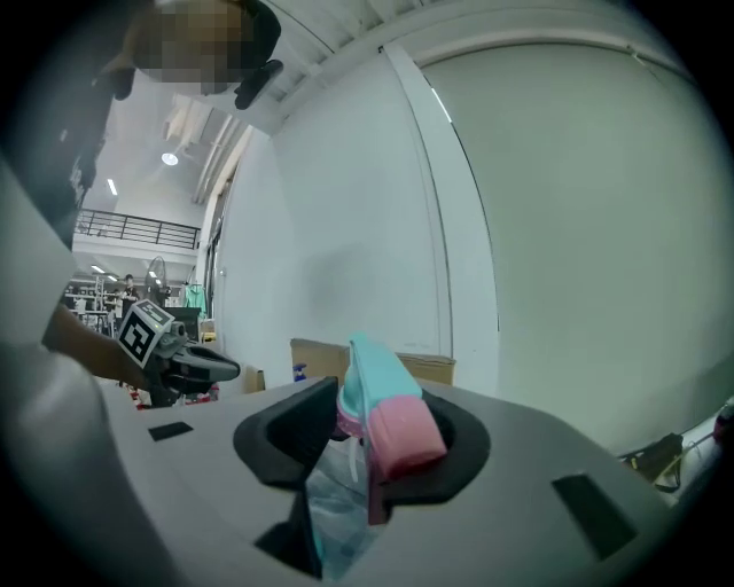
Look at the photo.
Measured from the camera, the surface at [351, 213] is 575 millimeters away.
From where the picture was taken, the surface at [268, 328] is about 866 millimeters away.
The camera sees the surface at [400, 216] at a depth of 471 millimeters.
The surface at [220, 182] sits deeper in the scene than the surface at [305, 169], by 2679 millimeters.
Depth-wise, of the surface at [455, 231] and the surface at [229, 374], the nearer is the surface at [229, 374].
